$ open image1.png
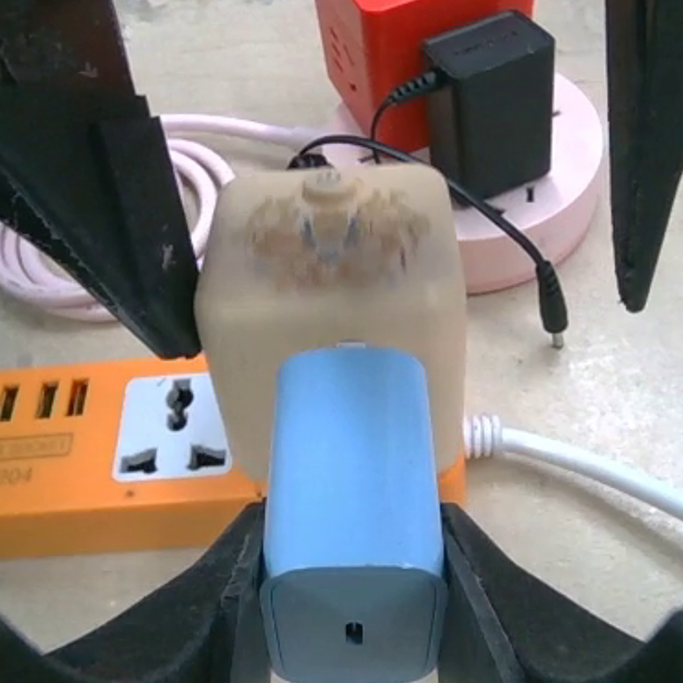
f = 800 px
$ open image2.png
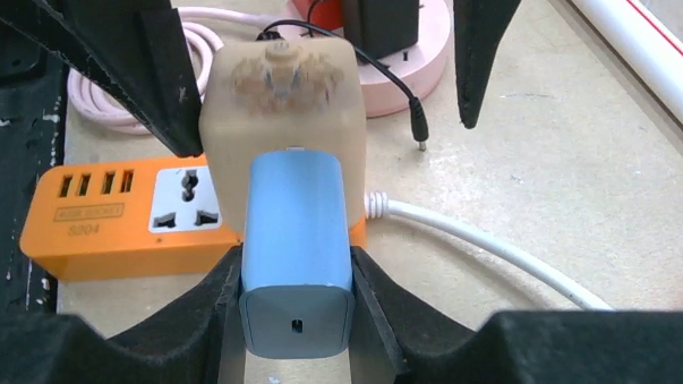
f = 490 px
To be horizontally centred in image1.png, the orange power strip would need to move right.
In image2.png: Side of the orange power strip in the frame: left.
